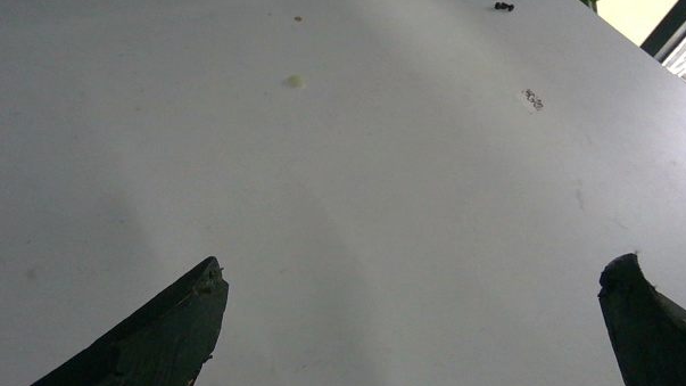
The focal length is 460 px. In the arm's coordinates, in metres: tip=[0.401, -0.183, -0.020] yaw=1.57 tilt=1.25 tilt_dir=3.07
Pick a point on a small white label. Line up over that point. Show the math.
Small white label: pixel (531, 101)
Where the gripper would land: (341, 381)
Error right in the picture ≈ 0.118 m
Error up in the picture ≈ 0.187 m
Picture right, in the arm's axes = (cos(yaw), sin(yaw)) = (cos(1.57), sin(1.57)) = (0.001, 1.000)
Picture up, in the arm's axes = (-sin(yaw), cos(yaw)) = (-1.000, 0.001)
Move = error right × picture right + error up × picture up = 0.118 × (0.001, 1.000) + 0.187 × (-1.000, 0.001) = (-0.187, 0.118) m
New position = tip + move = (0.401, -0.183) + (-0.187, 0.118) = (0.214, -0.065) m
Length of the move = √((-0.187)² + 0.118²) = 0.221 m
Lined up before moving (within 0.02 m)? 0.221 ≥ 0.02, so no
